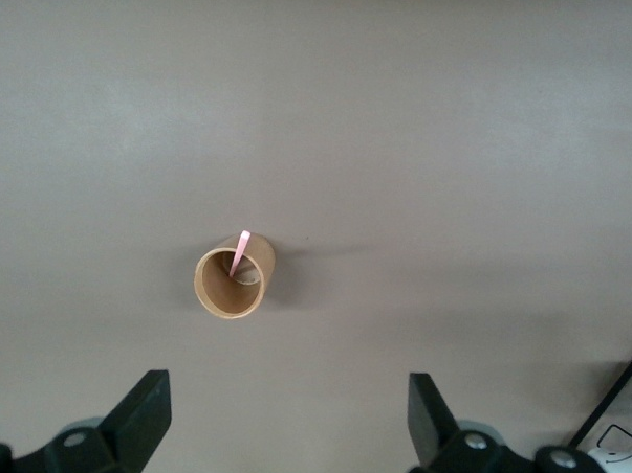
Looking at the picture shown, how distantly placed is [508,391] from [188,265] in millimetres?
516

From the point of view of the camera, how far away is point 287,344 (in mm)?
598

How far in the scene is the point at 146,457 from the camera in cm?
13.1

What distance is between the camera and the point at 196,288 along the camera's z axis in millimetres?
454

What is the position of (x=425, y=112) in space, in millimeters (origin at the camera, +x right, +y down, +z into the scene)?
(148, -168, 546)

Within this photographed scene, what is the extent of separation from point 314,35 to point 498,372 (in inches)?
21.69

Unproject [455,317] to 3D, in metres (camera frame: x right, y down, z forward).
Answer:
(0.205, 0.119, 0.593)

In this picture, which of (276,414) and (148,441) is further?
(276,414)

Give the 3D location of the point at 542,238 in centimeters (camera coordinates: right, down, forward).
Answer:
(32.5, 0.2, 57.4)

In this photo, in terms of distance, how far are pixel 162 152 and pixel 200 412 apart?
15.33 inches

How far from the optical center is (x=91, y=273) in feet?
1.901

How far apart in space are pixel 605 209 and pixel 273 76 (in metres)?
0.502

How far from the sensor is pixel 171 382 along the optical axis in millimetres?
606

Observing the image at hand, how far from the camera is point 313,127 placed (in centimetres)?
54.9

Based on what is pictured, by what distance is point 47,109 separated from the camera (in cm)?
54.3

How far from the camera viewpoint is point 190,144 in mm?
552

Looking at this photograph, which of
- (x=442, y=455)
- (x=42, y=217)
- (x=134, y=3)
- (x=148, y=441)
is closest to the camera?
(x=442, y=455)

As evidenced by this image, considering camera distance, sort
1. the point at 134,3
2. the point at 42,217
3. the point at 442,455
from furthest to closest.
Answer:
the point at 42,217, the point at 134,3, the point at 442,455

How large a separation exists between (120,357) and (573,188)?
0.700 metres

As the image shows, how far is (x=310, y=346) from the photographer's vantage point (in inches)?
23.57

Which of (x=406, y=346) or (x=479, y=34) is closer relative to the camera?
(x=479, y=34)

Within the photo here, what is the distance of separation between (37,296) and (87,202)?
16.0 centimetres

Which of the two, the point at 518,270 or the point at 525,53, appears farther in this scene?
the point at 518,270
